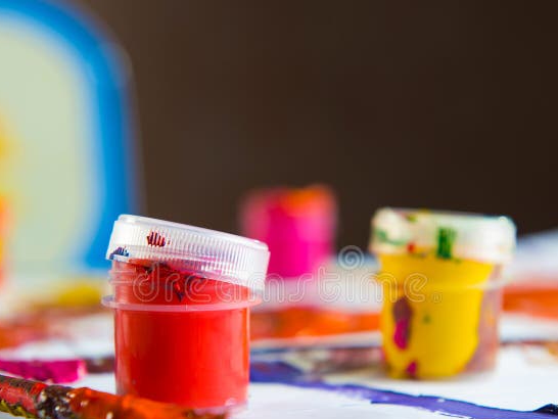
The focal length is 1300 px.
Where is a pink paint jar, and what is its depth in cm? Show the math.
Location: (292, 227)
Edges: (248, 193), (329, 257)
Size in pixels = √((329 - 248)² + (257 - 193)²) = 103 px
Actual size ≈ 3.8 cm
Distance from the camera = focal length · actual size / size in pixels = 1300 · 3.8 / 103 = 48.0 cm
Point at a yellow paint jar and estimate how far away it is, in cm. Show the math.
Location: (439, 288)
Edges: (437, 376), (442, 213)
Size in pixels = √((442 - 437)² + (376 - 213)²) = 163 px
Actual size ≈ 3.9 cm
Distance from the camera = focal length · actual size / size in pixels = 1300 · 3.9 / 163 = 31.1 cm
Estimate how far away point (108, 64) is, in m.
0.585
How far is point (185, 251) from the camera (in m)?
0.267
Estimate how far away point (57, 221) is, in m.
0.581
